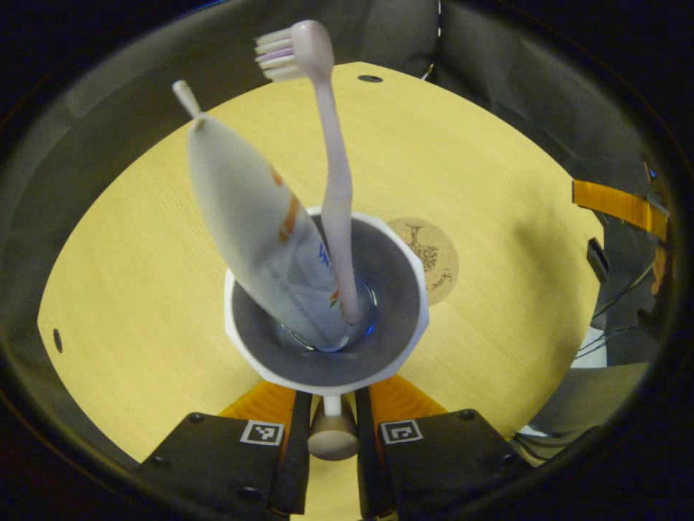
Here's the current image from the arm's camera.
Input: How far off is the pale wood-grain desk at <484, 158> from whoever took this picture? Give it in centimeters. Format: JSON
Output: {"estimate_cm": 28.9}
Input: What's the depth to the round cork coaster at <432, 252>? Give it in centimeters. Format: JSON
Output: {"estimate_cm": 23.2}
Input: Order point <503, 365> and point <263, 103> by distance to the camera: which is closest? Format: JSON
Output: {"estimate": "point <503, 365>"}
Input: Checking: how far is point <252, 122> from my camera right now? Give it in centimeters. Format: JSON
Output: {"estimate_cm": 29.2}
